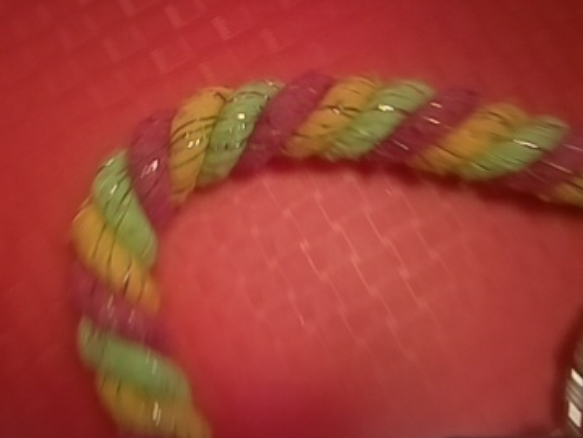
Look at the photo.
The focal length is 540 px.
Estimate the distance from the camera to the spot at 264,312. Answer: Roughly 119 mm.
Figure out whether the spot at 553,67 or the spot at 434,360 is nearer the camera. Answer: The spot at 434,360, by the look of it.
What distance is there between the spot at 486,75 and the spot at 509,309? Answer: The distance is about 56 mm.
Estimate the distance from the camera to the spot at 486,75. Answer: Maybe 141 mm.
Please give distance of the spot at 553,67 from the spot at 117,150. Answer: About 108 mm apart.
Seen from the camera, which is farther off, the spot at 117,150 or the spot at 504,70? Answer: Looks like the spot at 504,70.
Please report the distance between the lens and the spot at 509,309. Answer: That's 129 mm.
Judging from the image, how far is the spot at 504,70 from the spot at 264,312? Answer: About 83 mm, straight-line.
